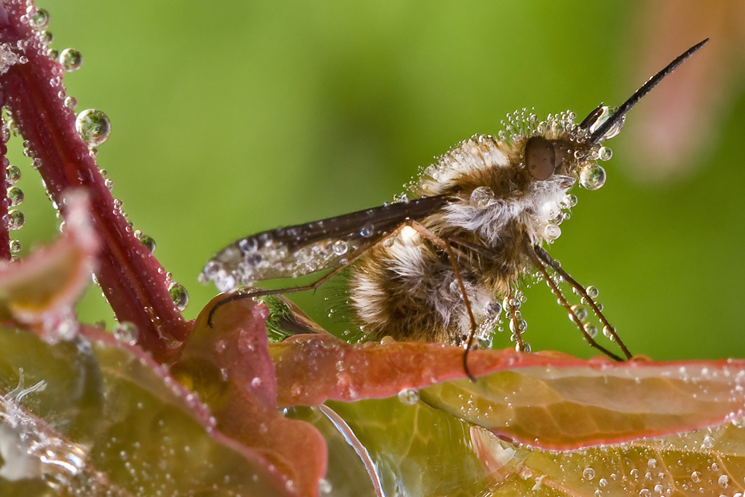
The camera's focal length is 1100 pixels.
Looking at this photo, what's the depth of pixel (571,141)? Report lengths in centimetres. 4.5 cm or so.
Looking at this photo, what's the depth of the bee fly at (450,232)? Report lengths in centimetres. 4.4 cm or so.
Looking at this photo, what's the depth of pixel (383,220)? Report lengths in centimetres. 4.0 cm or so.
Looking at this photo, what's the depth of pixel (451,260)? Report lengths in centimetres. 4.2 cm or so.
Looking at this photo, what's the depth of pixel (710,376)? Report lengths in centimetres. 3.2 cm or so.
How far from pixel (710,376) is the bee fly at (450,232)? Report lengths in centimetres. Close to 1.4 cm.
